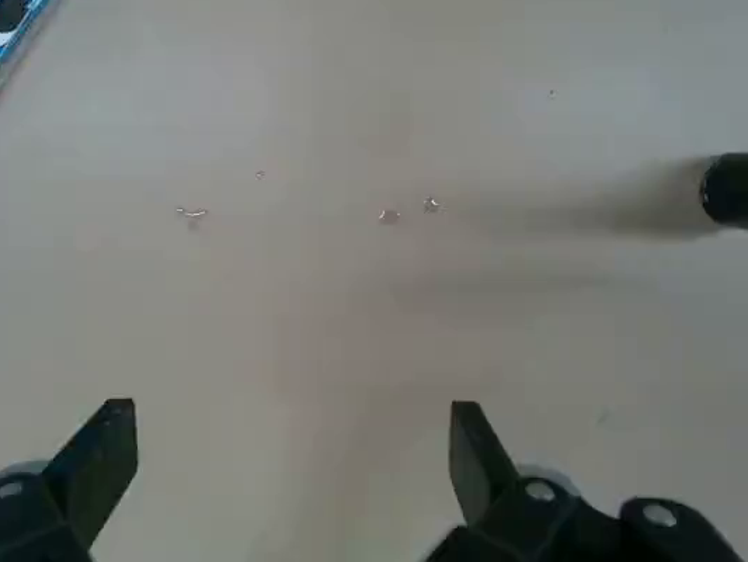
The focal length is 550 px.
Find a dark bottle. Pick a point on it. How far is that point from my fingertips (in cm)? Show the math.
Where the fingertips would meet: at (296, 409), depth ≈ 15.6 cm
Dark bottle: at (736, 188), depth ≈ 57.2 cm
Forward = object depth - fingertip depth = 57.2 - 15.6 = 41.6 cm
Right of the fingertips ≈ 44.4 cm
Down from the fingertips ≈ -9.7 cm
Distance = √(forward² + right² + down²) = √(41.6² + 44.4² + (-9.7)²) = 61.6 cm
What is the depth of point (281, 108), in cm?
60.8
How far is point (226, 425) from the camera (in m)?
0.67
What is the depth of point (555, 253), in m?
0.64
